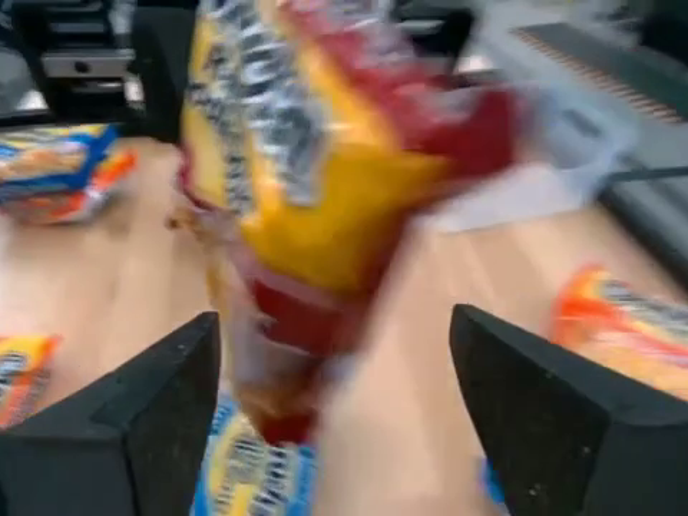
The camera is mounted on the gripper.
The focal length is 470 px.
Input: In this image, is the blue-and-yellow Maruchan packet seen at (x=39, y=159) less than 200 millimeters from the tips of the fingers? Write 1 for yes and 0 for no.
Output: 0
